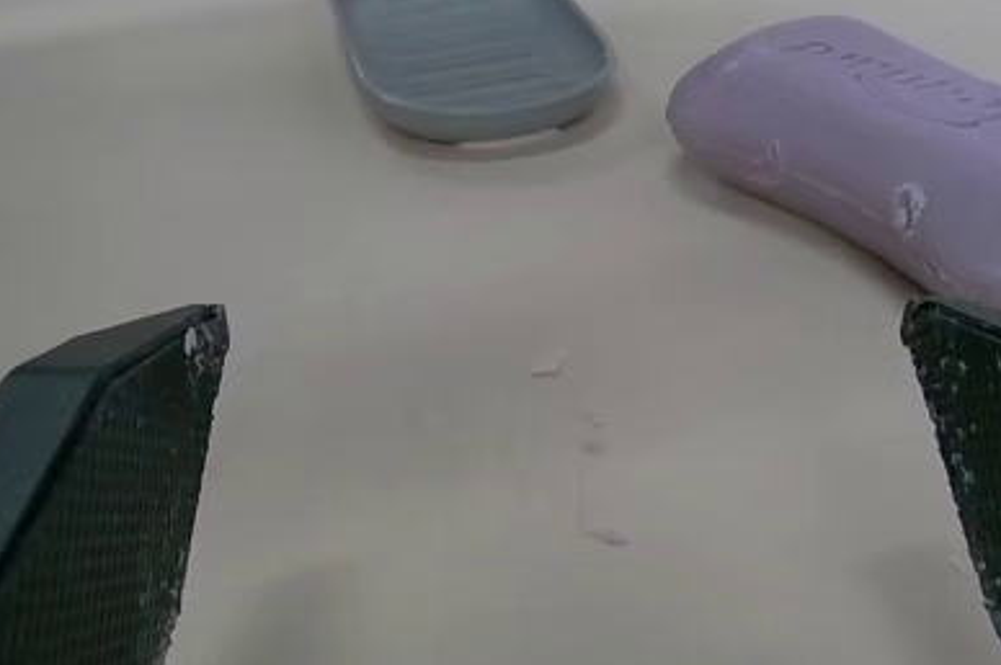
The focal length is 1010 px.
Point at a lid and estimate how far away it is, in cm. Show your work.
Location: (473, 50)
Endpoints: (353, 69), (585, 17)
Apparent size = √((585 − 353)² + (69 − 17)²) = 238 px
Actual size ≈ 6.2 cm
Distance from the camera = focal length × actual size / apparent size = 1010 × 6.2 / 238 = 26.3 cm
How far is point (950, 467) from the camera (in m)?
0.096
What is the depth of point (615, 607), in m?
0.124
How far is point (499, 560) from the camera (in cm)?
13.1
